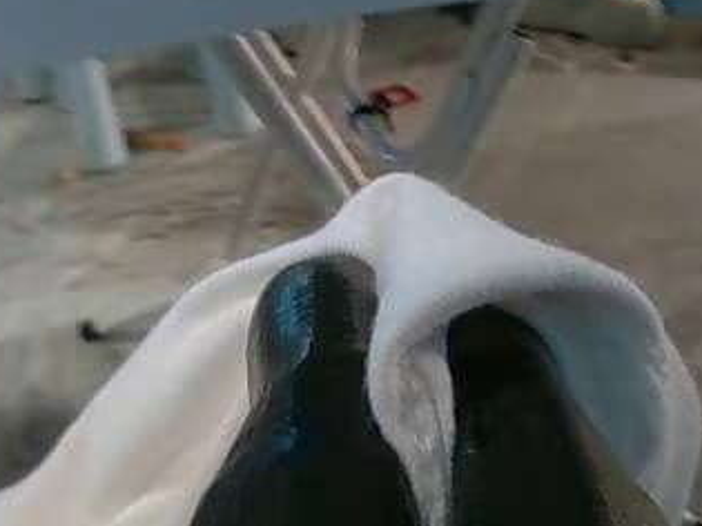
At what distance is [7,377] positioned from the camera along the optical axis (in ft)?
3.827

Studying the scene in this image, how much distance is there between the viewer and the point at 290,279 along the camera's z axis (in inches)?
3.33

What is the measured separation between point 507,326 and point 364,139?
0.772 meters

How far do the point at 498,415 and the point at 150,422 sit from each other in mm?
64

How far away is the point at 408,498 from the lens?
0.204 feet

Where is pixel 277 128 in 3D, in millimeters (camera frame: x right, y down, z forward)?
(-50, -91, 611)

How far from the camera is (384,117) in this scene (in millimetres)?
835

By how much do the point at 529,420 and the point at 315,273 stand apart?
0.026 m

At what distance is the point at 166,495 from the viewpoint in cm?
11.8

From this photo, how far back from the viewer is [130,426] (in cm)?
12.0

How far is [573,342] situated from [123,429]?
0.065m

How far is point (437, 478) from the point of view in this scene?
0.217 feet

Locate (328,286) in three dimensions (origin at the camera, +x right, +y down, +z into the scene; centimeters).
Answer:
(-0.2, 0.2, 8.0)

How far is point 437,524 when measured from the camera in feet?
0.215

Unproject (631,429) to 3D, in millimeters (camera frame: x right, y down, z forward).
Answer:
(26, 15, 84)

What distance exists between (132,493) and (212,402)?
0.019 meters

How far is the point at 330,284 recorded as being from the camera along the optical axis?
8.0cm

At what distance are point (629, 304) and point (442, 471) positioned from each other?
25 mm
